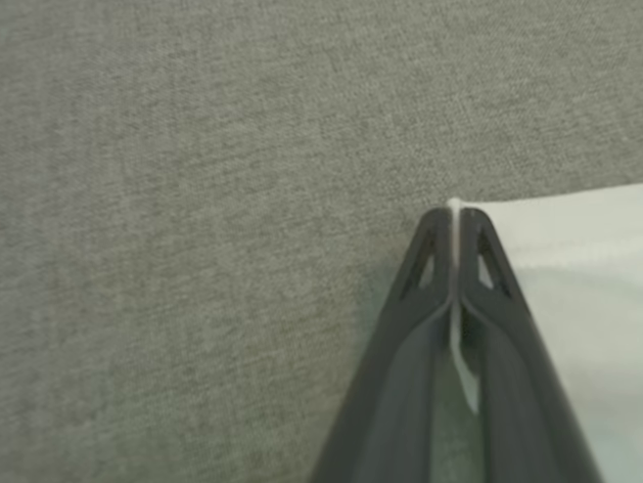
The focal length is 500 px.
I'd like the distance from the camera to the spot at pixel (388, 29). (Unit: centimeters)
Estimated at 12.6 cm.

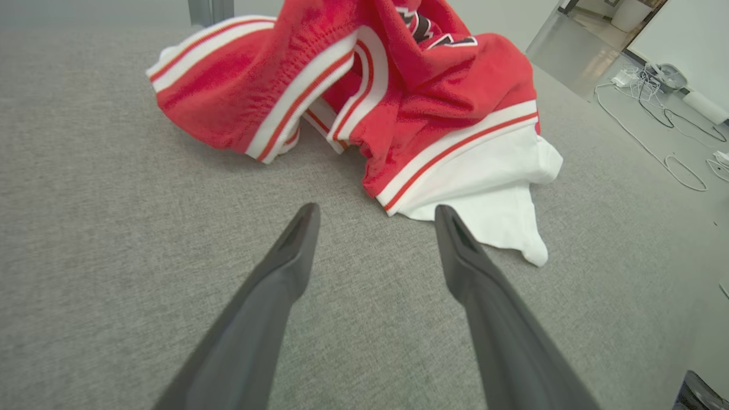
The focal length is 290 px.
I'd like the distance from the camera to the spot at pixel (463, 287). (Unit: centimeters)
Estimated at 8.0 cm.

